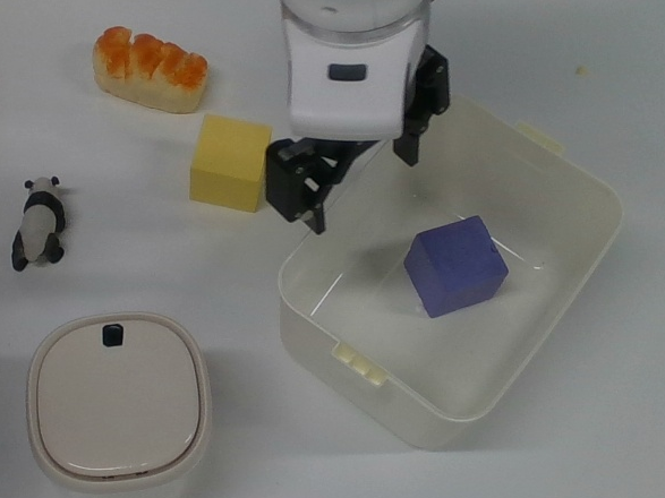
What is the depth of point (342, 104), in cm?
55.7
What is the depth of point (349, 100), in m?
0.557
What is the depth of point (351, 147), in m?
0.675
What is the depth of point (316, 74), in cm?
56.4
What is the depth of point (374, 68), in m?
0.559
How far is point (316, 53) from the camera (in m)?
0.566
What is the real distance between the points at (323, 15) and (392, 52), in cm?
4.4
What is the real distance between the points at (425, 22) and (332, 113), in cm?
8.3
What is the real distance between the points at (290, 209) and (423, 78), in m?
0.129
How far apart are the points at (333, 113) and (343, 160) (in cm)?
12.6
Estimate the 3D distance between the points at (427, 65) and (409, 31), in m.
0.131
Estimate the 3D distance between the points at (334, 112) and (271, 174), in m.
0.132
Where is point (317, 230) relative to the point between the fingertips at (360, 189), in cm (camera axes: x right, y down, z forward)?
-3.4, 3.2, -1.9
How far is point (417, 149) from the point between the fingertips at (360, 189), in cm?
5.1
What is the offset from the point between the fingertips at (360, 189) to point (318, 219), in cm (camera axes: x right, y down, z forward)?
-3.5, 2.4, -3.2
